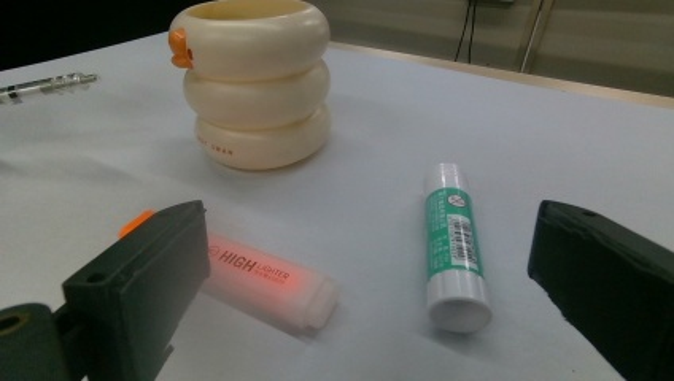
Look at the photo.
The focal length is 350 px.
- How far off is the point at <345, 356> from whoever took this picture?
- 5.5 in
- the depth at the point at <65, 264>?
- 7.1 in
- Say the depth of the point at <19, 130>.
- 11.9 in
